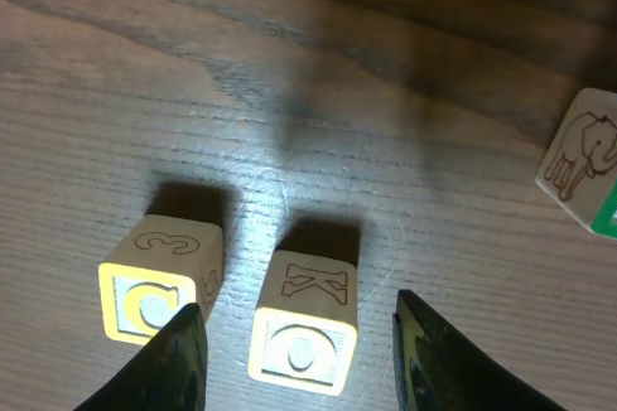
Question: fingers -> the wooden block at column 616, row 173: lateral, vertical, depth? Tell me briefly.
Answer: Roughly 7.3 centimetres right, 3.6 centimetres up and 1.1 centimetres forward.

